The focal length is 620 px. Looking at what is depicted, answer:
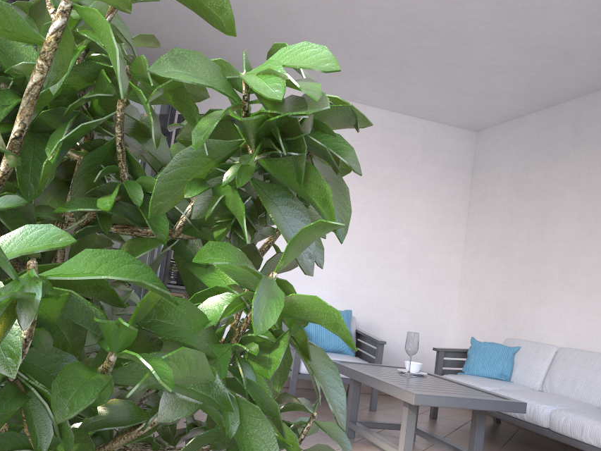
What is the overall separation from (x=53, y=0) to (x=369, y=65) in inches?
205

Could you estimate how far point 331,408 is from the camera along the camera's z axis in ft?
1.05

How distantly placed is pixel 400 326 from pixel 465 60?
2762 mm

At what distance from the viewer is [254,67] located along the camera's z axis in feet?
18.9

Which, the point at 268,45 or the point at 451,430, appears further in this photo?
the point at 268,45

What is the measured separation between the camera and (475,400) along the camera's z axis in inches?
131

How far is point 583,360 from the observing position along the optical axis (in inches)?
180

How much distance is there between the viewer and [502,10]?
4.08 meters

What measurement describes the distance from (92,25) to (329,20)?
15.0ft

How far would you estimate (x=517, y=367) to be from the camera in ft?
16.8

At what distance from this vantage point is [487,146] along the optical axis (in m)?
6.58

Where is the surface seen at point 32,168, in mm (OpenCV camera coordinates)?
(-148, -31, 347)

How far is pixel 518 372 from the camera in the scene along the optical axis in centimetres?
508

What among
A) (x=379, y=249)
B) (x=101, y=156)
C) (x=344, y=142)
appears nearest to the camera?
(x=344, y=142)

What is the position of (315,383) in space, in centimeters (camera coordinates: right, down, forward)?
(1, 9, 34)

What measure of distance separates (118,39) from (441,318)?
642cm

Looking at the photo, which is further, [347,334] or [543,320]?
[543,320]

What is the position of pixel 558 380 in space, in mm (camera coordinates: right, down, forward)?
(1945, 1166, 4666)

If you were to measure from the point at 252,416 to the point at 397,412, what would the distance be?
5.40 m

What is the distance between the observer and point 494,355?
17.1ft

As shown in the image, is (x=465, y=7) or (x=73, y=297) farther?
(x=465, y=7)

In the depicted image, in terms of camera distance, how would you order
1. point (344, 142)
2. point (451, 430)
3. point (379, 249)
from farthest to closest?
point (379, 249), point (451, 430), point (344, 142)

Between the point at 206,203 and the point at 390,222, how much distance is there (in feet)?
20.3
